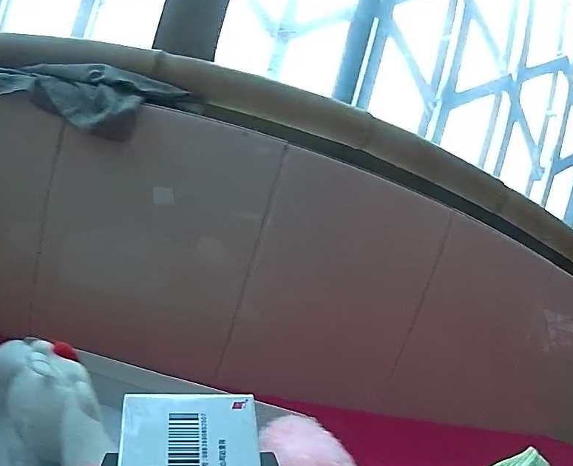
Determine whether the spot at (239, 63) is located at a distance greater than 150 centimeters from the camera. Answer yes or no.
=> no
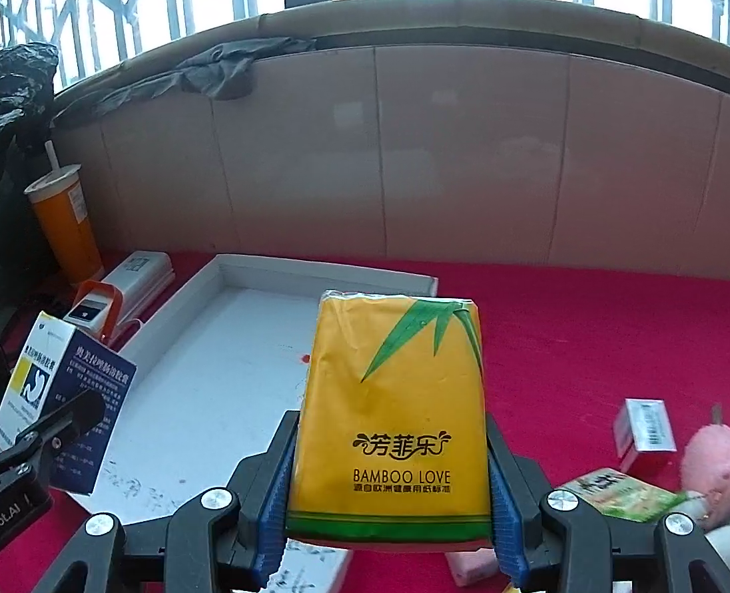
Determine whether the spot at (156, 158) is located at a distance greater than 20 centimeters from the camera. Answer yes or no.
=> yes
